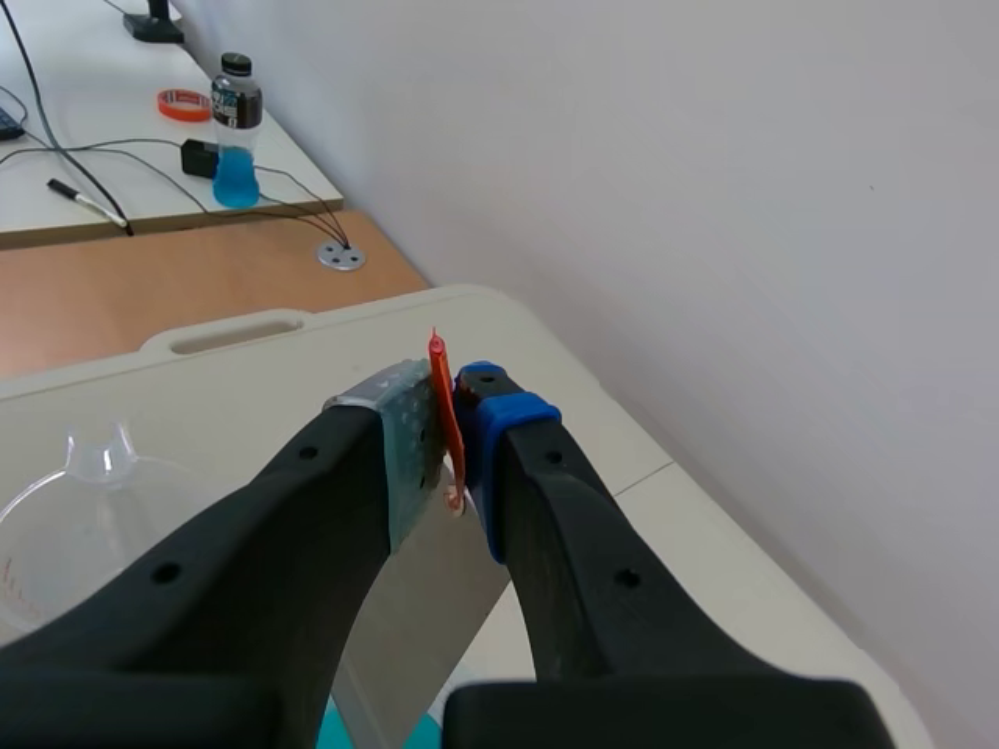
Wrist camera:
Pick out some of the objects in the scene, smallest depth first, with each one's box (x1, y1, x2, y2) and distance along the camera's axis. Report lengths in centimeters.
- clear plastic measuring cup: [0, 423, 209, 632]; 30.0 cm
- clear plastic bottle: [212, 51, 264, 208]; 85.9 cm
- metal disc: [315, 242, 367, 272]; 96.1 cm
- black power adapter: [181, 139, 219, 179]; 97.2 cm

